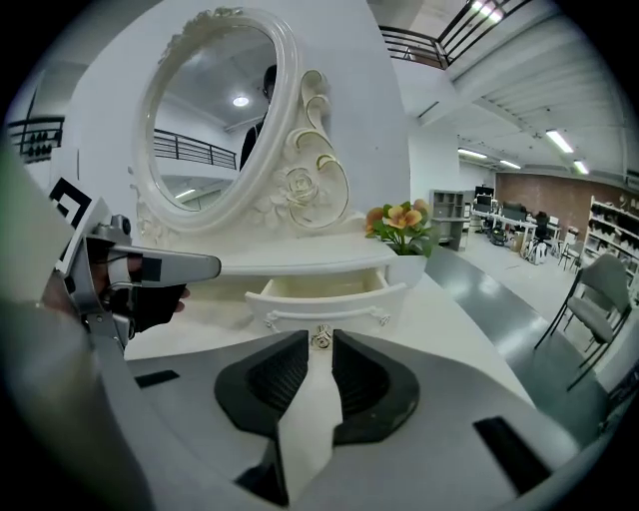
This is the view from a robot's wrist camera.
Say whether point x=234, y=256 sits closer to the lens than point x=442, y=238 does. yes
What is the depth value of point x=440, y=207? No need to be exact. That's 265cm.
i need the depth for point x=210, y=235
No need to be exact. The camera is 30cm from point x=210, y=235.
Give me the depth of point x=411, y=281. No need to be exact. About 23cm.
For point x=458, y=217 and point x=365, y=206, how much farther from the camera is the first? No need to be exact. 237cm behind.
